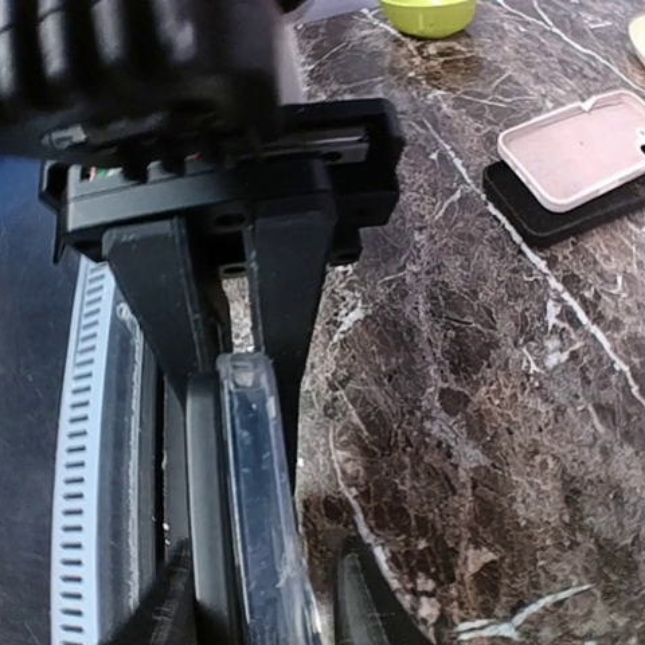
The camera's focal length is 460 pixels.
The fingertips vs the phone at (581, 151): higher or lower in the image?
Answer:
lower
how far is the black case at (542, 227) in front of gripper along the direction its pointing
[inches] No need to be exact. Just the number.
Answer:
8
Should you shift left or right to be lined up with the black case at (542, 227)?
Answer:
right
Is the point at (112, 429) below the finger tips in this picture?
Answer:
no
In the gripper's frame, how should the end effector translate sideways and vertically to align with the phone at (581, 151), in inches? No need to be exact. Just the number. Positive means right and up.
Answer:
(9, 3)
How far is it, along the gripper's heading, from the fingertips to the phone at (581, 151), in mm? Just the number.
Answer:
228
